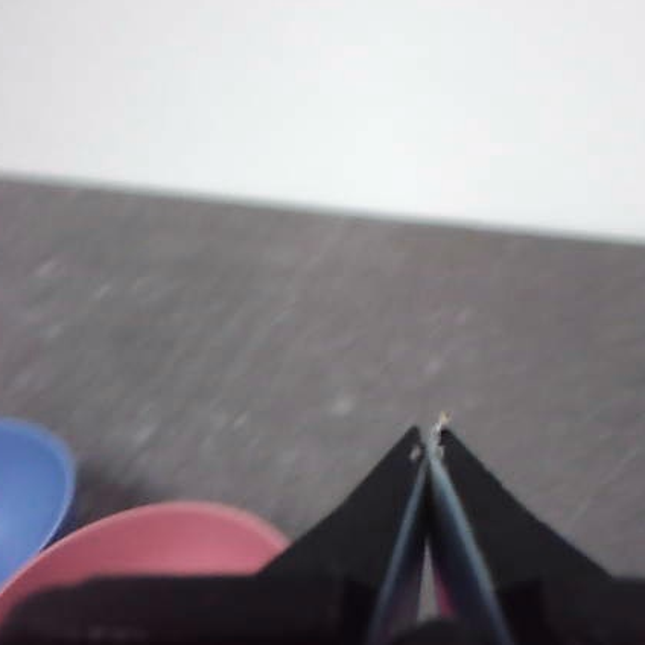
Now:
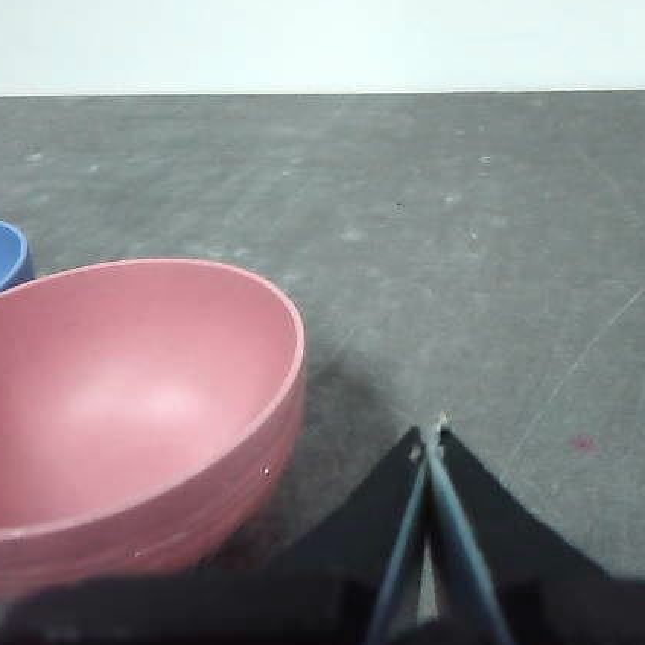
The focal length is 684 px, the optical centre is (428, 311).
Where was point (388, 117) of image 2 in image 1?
[378, 249]
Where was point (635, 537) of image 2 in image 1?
out of view
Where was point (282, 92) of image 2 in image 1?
[279, 201]
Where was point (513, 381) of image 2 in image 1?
hidden
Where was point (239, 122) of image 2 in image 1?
[239, 240]
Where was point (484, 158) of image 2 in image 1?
[463, 315]
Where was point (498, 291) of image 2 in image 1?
hidden
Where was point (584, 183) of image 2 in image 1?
[549, 357]
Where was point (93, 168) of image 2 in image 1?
[103, 289]
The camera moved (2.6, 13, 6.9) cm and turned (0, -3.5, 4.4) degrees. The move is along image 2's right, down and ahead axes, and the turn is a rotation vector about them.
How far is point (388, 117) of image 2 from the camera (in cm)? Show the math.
In image 1: (378, 249)
Lens distortion: small
Without the rotation = (378, 249) rotated by (0, 3.5, -4.4) degrees = (415, 252)
Parallax in y = 252 − 117 = 135 px
Pixels from centre = 252 − 311 = -59 px
Depth = (focal length × move down − pixels from centre × move ahead) ÷ parallax = (684 × 13 − (-59) × 6.9) ÷ 135 = (8892 − (-407.1)) ÷ 135 = 9299.1 ÷ 135 = 68.9 cm
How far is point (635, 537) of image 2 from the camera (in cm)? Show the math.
In image 1: out of view, so can't triangulate
Depth by eye ≈ 25.7 cm
